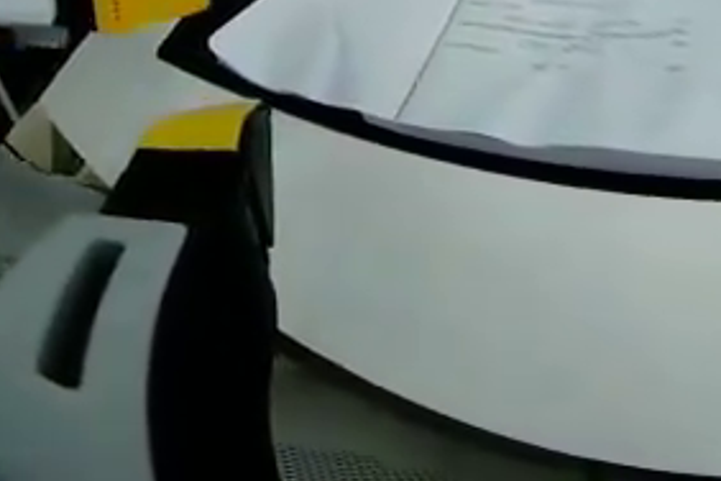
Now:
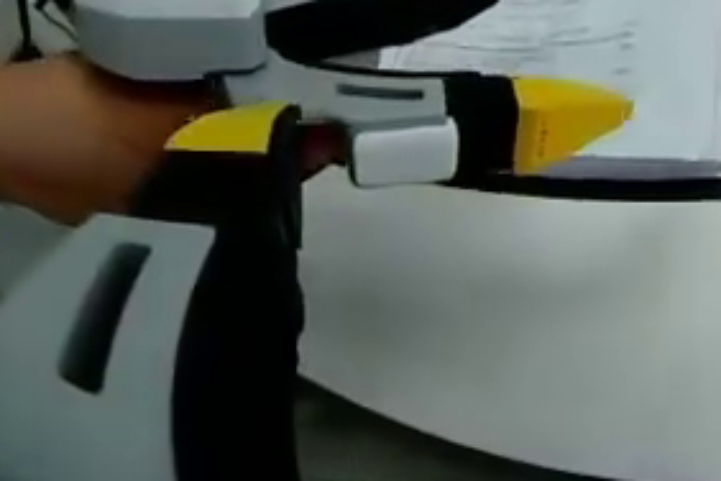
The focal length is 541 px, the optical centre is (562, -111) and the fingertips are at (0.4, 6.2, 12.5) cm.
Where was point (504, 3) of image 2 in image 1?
out of view
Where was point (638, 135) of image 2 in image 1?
[684, 134]
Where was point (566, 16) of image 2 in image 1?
[613, 7]
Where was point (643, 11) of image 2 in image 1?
[693, 9]
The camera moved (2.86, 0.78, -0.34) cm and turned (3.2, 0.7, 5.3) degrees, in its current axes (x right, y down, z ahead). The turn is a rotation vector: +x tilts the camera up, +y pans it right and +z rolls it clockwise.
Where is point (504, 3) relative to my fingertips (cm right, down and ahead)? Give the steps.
Match in image 1: out of view, so can't triangulate
Estimated depth ≈ 31.3 cm
Right of the camera ≈ -3.4 cm
Down from the camera ≈ 6.8 cm
From the fingertips = (right, down, depth) - fingertips = (-3.4, 6.8, 31.3) - (0.4, 6.2, 12.5) = (-3.8, 0.6, 18.8) cm
Would the fingertips close on that exact spot? no
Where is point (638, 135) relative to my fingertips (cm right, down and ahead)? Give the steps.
Match in image 1: (684, 134)
Lens distortion: too large to triangulate
Estimated depth ≈ 20.8 cm
Right of the camera ≈ 3.2 cm
Down from the camera ≈ 10.3 cm
From the fingertips = (right, down, depth) - fingertips = (3.2, 10.3, 20.8) - (0.4, 6.2, 12.5) = (2.8, 4.1, 8.3) cm
Would the fingertips close on that exact spot? no
